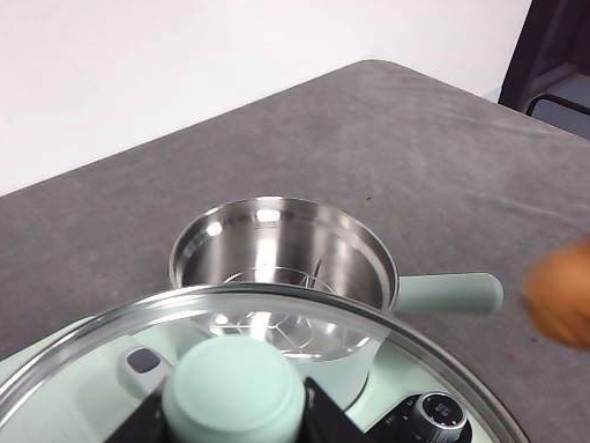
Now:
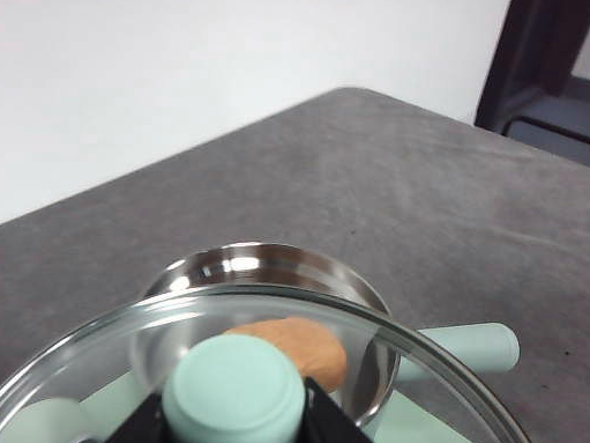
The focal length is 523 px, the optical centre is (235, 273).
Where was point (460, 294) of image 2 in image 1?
[464, 257]
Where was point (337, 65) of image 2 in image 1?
[363, 38]
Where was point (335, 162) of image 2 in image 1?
[356, 132]
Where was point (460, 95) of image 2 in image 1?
[487, 70]
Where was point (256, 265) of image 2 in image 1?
[278, 217]
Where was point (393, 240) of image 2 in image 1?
[405, 206]
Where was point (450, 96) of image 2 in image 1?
[477, 71]
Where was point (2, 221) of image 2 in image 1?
[47, 177]
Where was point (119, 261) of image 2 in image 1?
[153, 217]
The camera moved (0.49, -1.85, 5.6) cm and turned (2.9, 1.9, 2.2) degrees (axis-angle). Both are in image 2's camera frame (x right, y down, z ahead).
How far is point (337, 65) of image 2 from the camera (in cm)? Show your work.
In image 1: (363, 38)
Lens distortion: small
Corrected for the turn = (363, 38) rotated by (-2.9, -1.9, -2.2) degrees = (334, 66)
Shift in x = 334 - 337 = -3 px, too small to triangulate
Estimated depth ~ 90.8 cm
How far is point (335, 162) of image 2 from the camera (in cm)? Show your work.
In image 1: (356, 132)
Lens distortion: small
Corrected for the turn = (356, 132) rotated by (-2.9, -1.9, -2.2) degrees = (332, 157)
Shift in y = 157 - 162 = -5 px, too small to triangulate
Estimated depth ~ 73.6 cm
